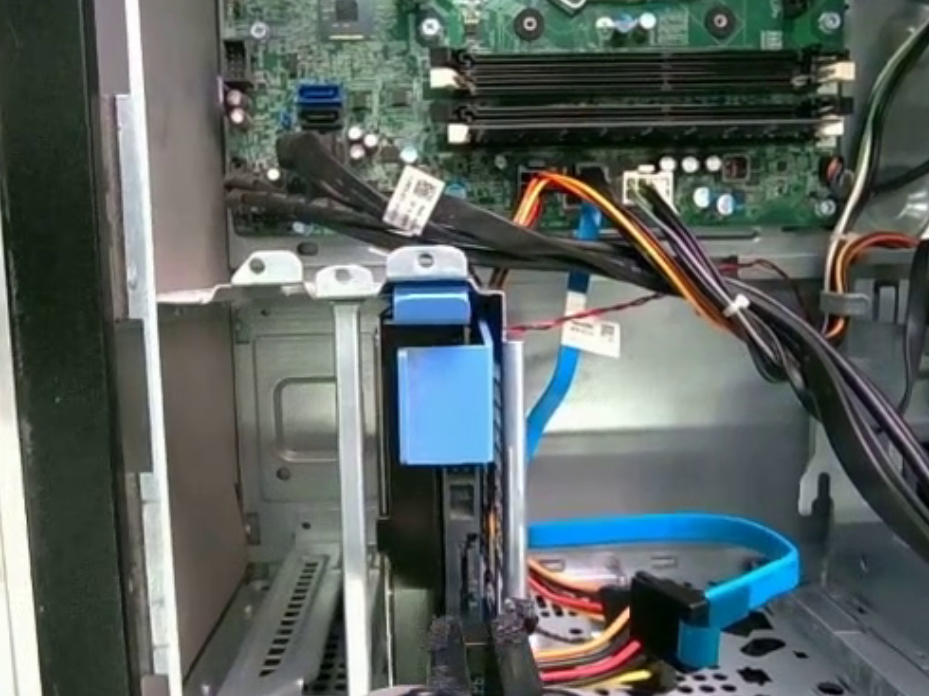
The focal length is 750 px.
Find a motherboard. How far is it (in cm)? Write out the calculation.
Position in the image: (484, 38)
Edges: (224, 61), (846, 61)
Apparent span = 846 − 224 = 622 px
Physical span ≈ 23.5 cm
Distance = focal length × physical span / apparent span = 750 × 23.5 / 622 = 28.3 cm
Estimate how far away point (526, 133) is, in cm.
27.6
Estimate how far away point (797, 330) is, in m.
0.24
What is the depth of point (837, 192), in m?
0.30
